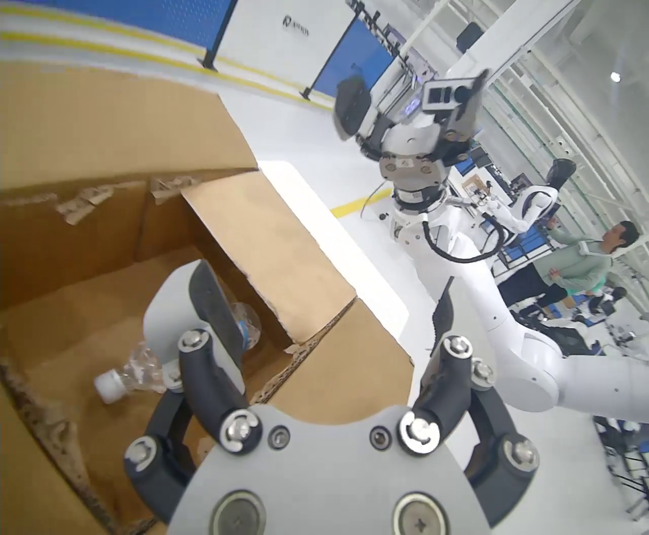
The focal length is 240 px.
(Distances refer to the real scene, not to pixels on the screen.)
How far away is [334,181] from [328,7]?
1657mm

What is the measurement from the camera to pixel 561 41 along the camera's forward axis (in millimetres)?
5139

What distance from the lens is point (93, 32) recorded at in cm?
127.6

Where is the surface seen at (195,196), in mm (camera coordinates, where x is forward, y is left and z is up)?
(279, 158, 84)

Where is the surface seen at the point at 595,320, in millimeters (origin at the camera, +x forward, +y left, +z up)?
(3614, -4302, -869)

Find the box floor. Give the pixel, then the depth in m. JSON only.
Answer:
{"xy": [74, 338], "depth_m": 0.254}

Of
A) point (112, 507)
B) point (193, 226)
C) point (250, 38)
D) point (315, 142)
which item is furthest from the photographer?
point (315, 142)

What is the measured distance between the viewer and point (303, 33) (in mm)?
2296

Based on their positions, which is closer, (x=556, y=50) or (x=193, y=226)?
(x=193, y=226)

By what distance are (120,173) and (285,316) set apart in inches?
8.23

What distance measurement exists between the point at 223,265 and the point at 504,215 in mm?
2491

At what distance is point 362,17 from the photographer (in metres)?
2.56

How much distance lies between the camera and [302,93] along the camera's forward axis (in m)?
3.02

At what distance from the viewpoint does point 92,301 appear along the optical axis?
0.925 feet

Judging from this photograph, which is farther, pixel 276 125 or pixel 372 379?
pixel 276 125

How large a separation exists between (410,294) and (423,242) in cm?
202.7

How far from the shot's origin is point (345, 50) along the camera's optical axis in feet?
9.33

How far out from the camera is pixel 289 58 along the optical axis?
2.45 meters
